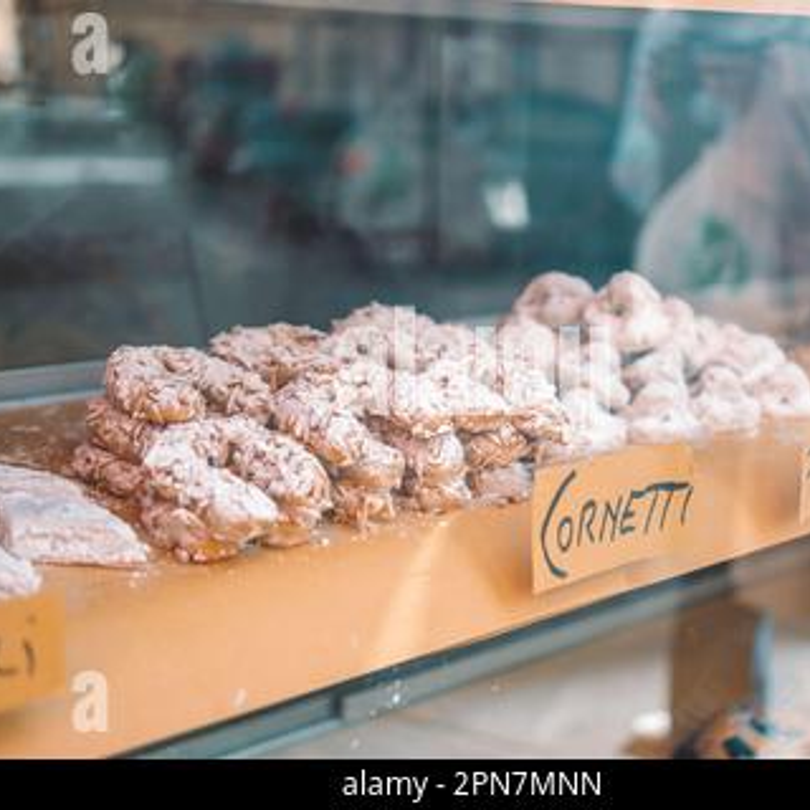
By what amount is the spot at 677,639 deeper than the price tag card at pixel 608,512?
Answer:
0.50 m more distance.
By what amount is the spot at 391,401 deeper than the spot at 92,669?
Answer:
0.18 m more distance.
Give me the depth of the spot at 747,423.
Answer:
1.41 m.
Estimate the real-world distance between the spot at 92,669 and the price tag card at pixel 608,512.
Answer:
About 0.33 m.
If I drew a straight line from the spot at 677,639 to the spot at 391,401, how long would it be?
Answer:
Estimated: 0.57 m.
